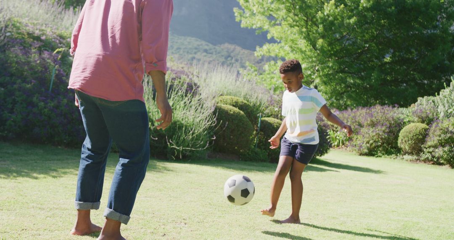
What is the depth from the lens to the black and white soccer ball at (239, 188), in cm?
417.6
